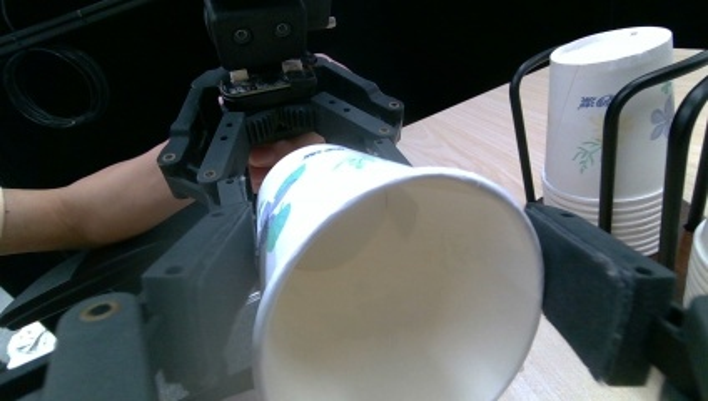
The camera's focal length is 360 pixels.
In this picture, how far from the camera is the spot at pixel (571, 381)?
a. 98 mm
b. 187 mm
b. 187 mm
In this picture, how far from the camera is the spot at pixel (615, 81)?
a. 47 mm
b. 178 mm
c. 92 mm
b. 178 mm
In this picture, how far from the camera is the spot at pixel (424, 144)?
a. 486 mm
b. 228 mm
a. 486 mm
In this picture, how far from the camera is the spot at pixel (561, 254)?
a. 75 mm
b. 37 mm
a. 75 mm
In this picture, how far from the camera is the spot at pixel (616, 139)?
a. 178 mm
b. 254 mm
a. 178 mm
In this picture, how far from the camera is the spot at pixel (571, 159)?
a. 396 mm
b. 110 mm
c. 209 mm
c. 209 mm
